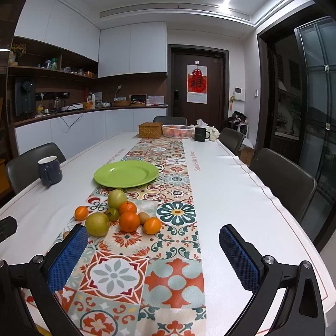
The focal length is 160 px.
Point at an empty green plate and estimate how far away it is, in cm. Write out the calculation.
Position in the image: (126, 173)
Edges: (93, 175), (158, 173)
Size in the image = sqrt((158 - 93)^2 + (175 - 173)^2) = 65 px
Real size: about 21.8 cm
Depth = focal length * real size / size in the image = 160 * 21.8 / 65 = 53.7 cm
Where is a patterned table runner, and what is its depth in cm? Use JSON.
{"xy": [151, 248], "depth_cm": 26.7}
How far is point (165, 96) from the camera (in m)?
2.171
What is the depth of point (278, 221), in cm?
30.5
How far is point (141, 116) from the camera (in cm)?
209.7
